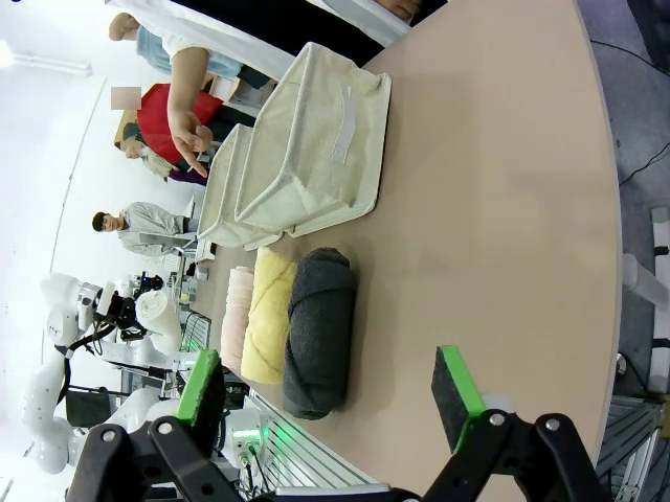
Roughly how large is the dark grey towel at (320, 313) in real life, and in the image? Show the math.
Physical span ~ 22.1 cm
Opposite edges: (312, 420), (326, 248)
Span in the image = sqrt((326 - 312)**2 + (420 - 248)**2) = 173 px
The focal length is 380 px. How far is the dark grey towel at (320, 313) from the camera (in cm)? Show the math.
Depth = focal length * physical span / span in the image = 380 * 22.1 / 173 = 48.5 cm
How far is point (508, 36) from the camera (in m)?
0.33
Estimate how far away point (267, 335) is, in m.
0.60
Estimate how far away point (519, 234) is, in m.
0.29
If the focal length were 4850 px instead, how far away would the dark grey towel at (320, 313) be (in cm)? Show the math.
Depth = focal length * physical span / span in the image = 4850 * 22.1 / 173 = 619.6 cm
